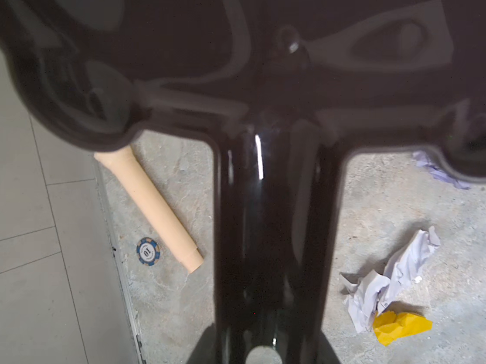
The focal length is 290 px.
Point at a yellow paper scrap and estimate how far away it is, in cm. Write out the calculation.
Pixel: (394, 326)
Opposite edges: (375, 332), (420, 316)
Apparent size = √((420 - 375)² + (332 - 316)²) = 48 px
Real size ≈ 5.4 cm
Distance = focal length · real size / apparent size = 290 · 5.4 / 48 = 32.6 cm
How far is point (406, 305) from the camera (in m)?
0.35
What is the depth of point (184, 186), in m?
0.42
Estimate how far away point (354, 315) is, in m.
0.36
